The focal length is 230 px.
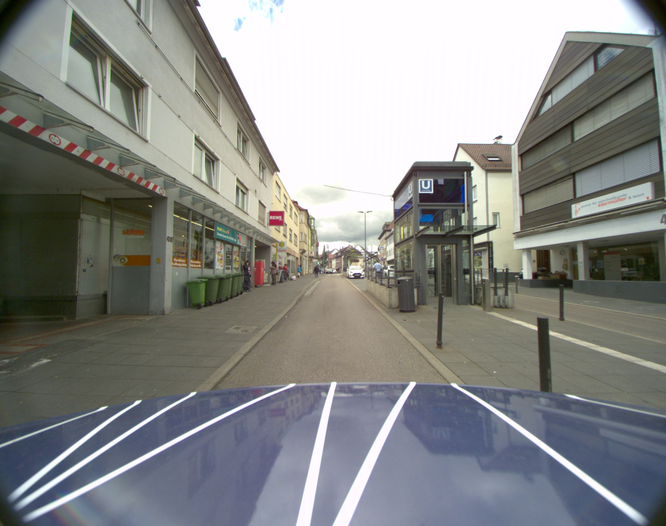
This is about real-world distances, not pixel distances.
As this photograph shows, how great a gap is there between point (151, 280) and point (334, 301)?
21.6ft

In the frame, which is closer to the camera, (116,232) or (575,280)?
(116,232)

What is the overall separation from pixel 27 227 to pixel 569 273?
24.8m

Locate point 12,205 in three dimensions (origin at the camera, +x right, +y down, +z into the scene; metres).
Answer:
(-8.35, -1.55, 6.07)

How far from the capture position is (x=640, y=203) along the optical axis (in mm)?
9444

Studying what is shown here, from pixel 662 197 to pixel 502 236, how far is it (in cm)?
1006

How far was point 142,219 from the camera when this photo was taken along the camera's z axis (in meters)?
8.18

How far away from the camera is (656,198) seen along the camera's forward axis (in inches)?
357

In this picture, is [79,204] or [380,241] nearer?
[79,204]

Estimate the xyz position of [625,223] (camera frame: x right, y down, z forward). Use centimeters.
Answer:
(1245, -178, 1002)

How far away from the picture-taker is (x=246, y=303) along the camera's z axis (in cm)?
944

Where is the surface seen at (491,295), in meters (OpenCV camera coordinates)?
(5.12, 0.96, 7.59)

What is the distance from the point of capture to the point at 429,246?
26.1 feet

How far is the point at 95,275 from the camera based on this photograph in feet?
21.4

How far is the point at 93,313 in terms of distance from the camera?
6.43 meters

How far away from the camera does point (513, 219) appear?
19028 mm

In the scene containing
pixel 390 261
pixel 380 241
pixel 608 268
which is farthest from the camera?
pixel 380 241

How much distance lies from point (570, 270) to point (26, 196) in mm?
24860

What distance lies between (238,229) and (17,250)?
6.94 meters

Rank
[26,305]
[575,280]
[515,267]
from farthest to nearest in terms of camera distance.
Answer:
[515,267] → [575,280] → [26,305]

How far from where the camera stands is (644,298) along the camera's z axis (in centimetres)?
939

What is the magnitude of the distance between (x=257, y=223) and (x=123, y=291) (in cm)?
896
